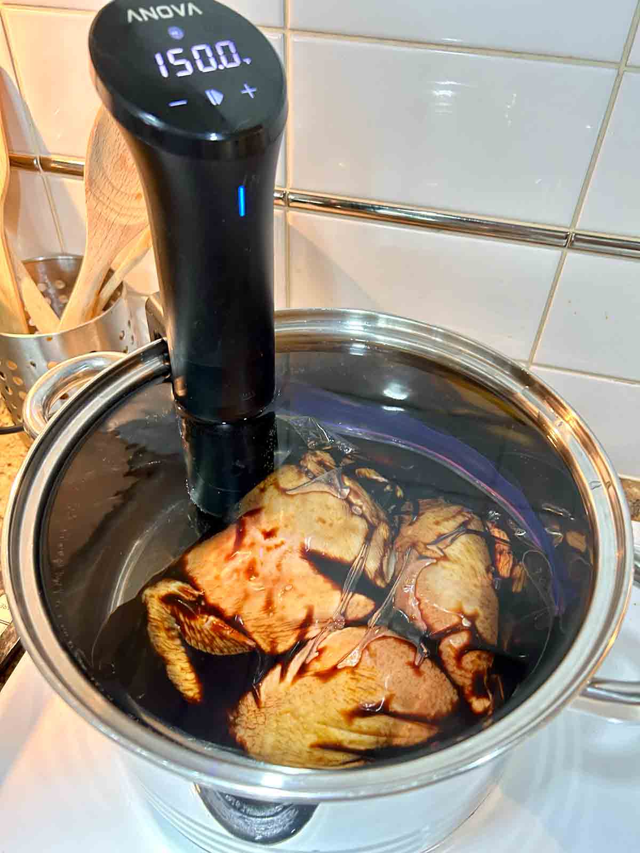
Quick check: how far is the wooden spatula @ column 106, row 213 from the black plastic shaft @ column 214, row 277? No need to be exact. About 258 millimetres.
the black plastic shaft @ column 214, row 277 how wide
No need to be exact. About 52 millimetres.
